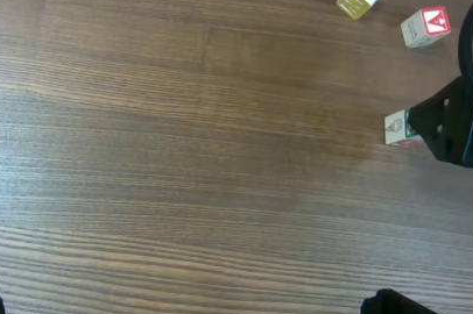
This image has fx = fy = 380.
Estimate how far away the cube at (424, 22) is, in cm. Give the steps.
Physical size ~ 3.8 cm
Edges: (421, 10), (430, 43)
Size in the image = sqrt((430 - 421)**2 + (43 - 10)**2) = 34 px
Distance from the camera = focal length * physical size / size in the image = 380 * 3.8 / 34 = 42.5 cm
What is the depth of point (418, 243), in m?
0.391
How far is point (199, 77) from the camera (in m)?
0.381
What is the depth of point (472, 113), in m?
0.258
